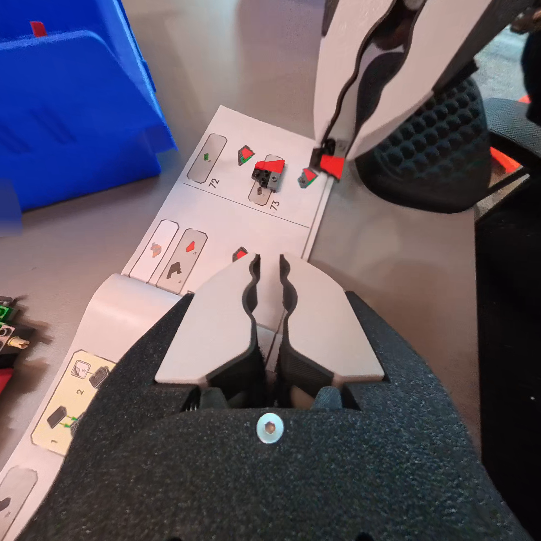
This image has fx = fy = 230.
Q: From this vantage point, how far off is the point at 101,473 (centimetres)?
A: Around 4.4 cm.
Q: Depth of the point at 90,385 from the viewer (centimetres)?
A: Around 14.4 cm.
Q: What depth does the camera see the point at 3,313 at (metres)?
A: Around 0.147 m.
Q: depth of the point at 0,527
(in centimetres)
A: Around 12.3 cm.
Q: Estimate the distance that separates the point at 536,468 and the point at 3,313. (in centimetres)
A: Around 35.3 cm.
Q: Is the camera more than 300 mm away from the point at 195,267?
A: No.
